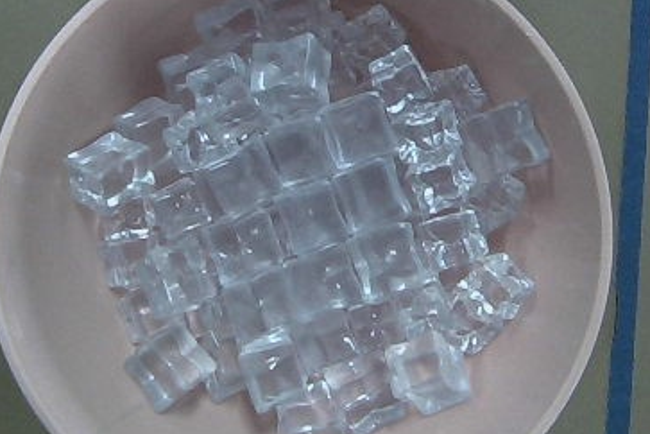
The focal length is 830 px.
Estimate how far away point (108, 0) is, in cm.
27.0
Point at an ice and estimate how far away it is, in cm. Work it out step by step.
Pixel: (427, 364)
Opposite edges: (413, 337), (441, 409)
Size in pixels = sqrt((441 - 413)^2 + (409 - 337)^2) = 77 px
Physical size ≈ 2.9 cm
Depth = focal length * physical size / size in pixels = 830 * 2.9 / 77 = 31.3 cm
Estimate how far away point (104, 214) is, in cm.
31.7
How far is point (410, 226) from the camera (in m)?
0.307
